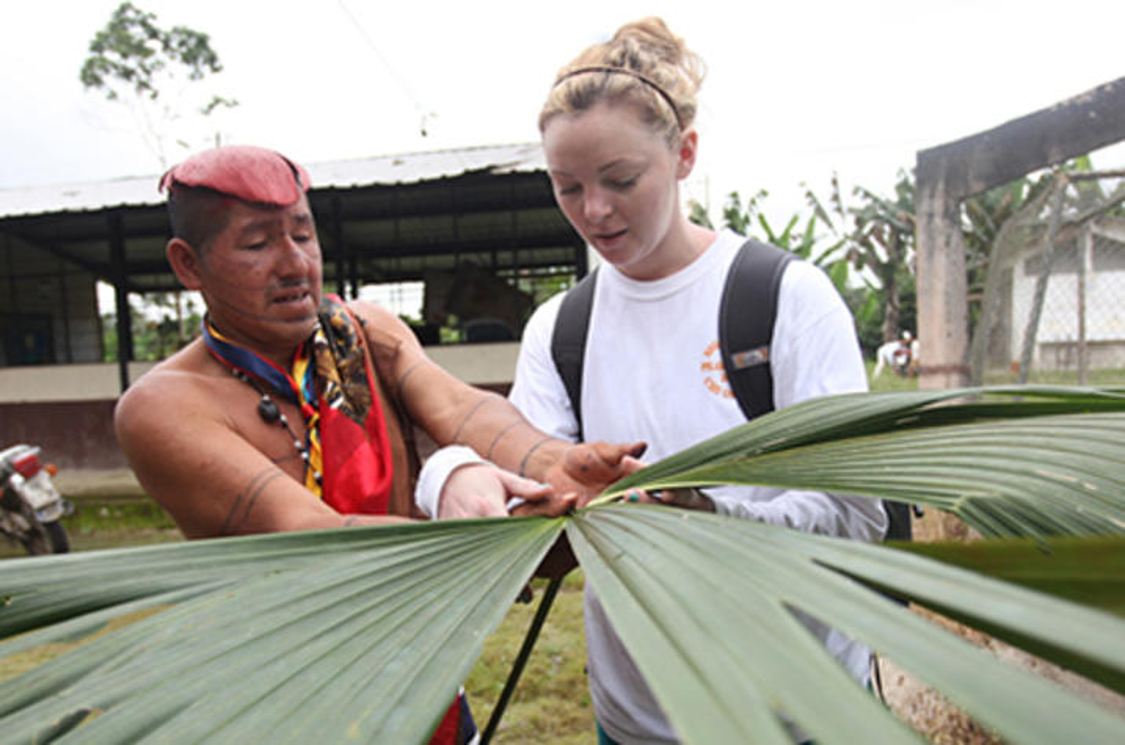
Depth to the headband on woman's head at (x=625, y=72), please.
40.3 in
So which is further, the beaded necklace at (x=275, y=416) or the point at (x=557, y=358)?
the point at (x=557, y=358)
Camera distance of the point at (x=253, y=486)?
32.8 in
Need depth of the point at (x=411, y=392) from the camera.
41.4 in
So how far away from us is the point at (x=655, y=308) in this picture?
43.7 in
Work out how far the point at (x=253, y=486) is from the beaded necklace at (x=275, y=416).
4.7 in
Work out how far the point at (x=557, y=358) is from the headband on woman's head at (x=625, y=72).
15.2 in
